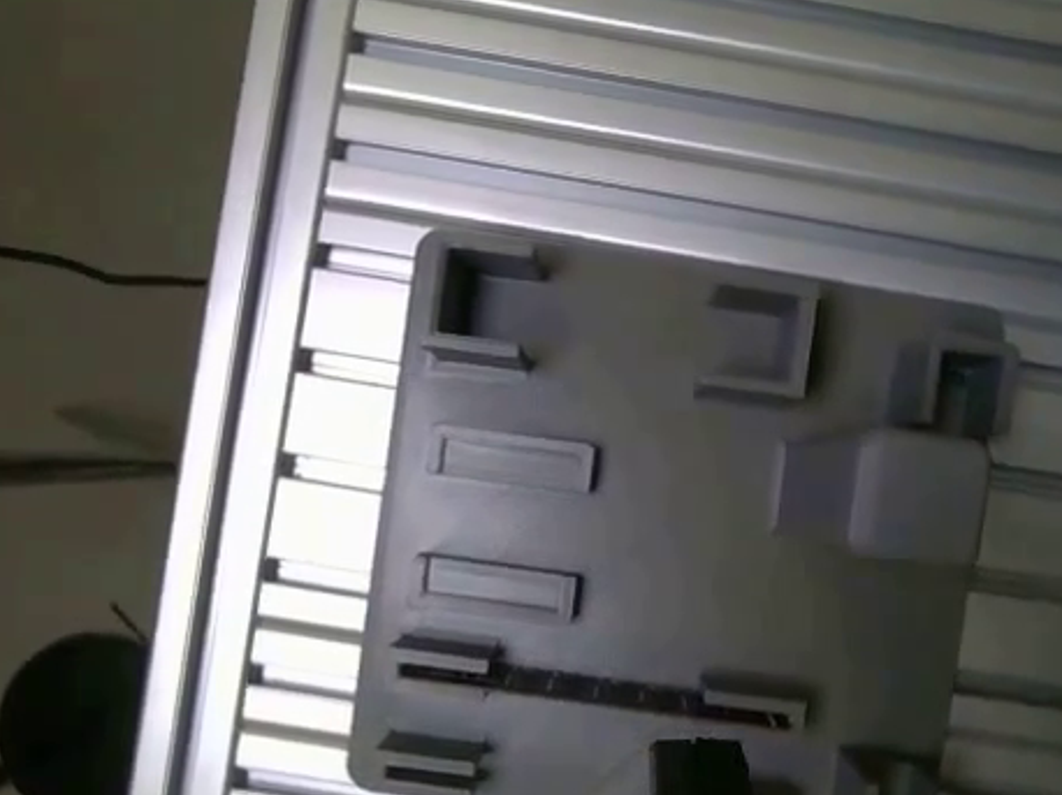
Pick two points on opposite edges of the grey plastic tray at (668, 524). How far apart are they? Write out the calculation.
Actual span ≈ 21.6 cm
Edges: (382, 504), (966, 583)
Apparent span = sqrt((966 - 382)^2 + (583 - 504)^2) = 589 px
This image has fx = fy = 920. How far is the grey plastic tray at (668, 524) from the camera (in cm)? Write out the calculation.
Depth = focal length * actual span / apparent span = 920 * 21.6 / 589 = 33.7 cm
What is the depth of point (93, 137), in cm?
114.2
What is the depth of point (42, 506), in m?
1.156
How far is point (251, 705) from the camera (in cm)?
34.1
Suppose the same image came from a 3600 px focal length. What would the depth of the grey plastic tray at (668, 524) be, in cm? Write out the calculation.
Depth = focal length * actual span / apparent span = 3600 * 21.6 / 589 = 132.0 cm
